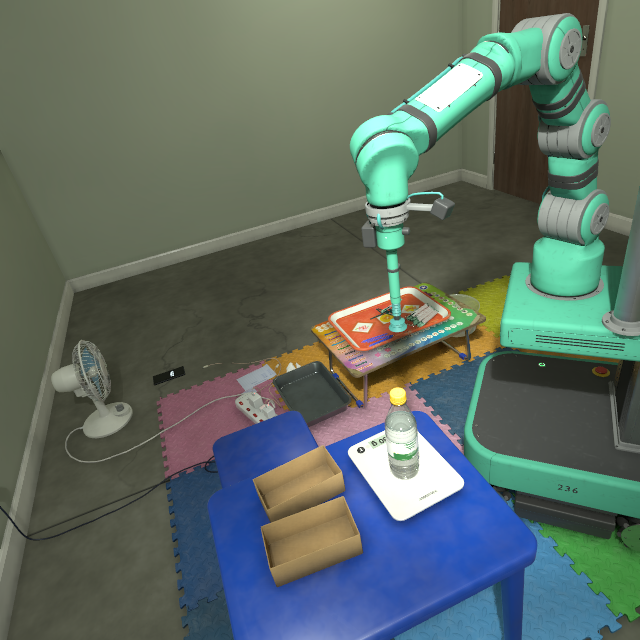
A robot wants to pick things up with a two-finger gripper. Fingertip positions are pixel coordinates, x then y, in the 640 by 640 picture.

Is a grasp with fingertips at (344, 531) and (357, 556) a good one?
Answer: No

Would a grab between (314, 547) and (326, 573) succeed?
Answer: Yes

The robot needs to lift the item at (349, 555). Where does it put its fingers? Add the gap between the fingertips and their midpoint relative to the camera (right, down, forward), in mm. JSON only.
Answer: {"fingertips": [[314, 549], [321, 572]], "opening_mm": 48, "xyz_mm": [-4, 437, 847]}

